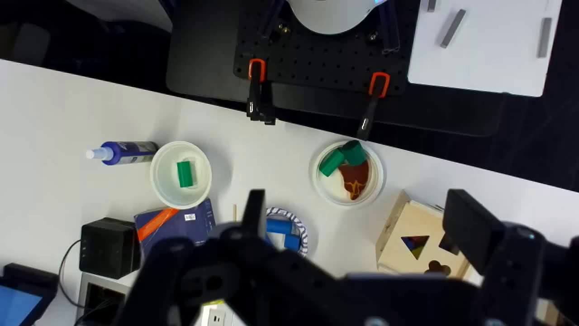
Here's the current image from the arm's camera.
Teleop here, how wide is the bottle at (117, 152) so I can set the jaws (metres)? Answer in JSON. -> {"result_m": 0.049}
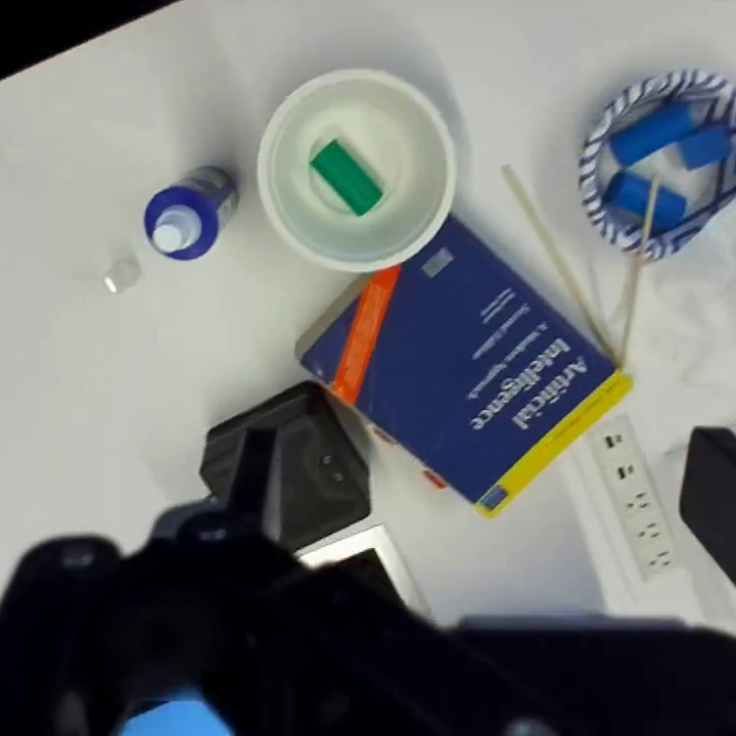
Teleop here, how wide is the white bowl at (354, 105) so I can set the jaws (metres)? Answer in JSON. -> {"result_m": 0.157}
